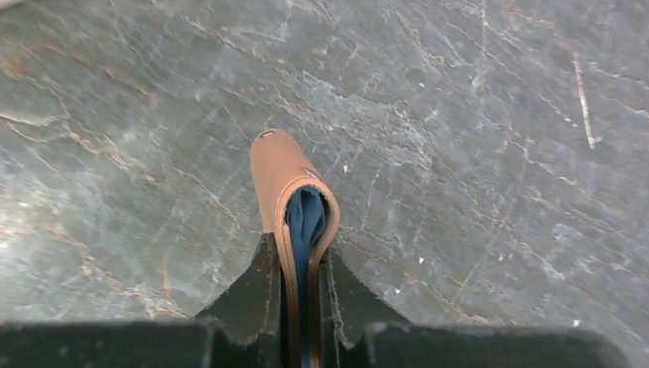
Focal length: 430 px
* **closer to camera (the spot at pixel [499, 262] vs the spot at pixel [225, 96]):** the spot at pixel [225, 96]
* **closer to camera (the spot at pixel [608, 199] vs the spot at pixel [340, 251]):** the spot at pixel [340, 251]
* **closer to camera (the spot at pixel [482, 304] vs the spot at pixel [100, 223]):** the spot at pixel [100, 223]
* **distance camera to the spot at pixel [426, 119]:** 10.7 inches
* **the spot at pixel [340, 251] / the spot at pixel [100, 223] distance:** 5.0 inches
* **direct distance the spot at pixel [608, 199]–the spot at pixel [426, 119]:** 5.9 inches
